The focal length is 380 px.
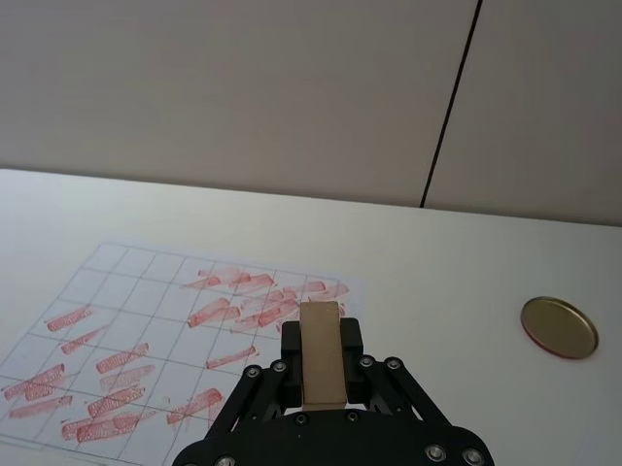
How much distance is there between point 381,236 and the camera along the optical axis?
0.451 meters

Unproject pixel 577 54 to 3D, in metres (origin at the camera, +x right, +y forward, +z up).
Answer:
(0.255, 0.364, 0.172)

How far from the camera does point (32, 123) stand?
478 millimetres

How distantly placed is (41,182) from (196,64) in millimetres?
268

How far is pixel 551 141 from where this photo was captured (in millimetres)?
421

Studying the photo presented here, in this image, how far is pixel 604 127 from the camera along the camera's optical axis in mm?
405

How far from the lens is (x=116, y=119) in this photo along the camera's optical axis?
0.463m

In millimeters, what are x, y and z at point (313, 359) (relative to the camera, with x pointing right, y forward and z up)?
(0, 150, -50)

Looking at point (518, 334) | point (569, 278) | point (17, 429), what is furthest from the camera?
point (569, 278)

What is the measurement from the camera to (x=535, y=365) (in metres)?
0.348

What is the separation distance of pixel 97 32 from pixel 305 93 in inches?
9.01

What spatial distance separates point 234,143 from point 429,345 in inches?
12.45

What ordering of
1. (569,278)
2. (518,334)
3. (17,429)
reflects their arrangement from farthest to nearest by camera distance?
(569,278), (518,334), (17,429)

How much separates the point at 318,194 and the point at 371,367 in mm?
373

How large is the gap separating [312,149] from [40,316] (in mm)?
329

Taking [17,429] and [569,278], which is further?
[569,278]

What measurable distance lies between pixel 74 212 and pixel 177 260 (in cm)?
15.6

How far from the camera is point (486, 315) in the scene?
0.384 meters

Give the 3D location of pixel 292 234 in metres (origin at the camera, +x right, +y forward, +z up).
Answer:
(-0.024, 0.445, -0.002)

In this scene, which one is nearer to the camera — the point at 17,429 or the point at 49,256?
the point at 17,429

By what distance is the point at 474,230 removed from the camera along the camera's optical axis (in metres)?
0.468

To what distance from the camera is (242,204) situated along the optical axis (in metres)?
0.479
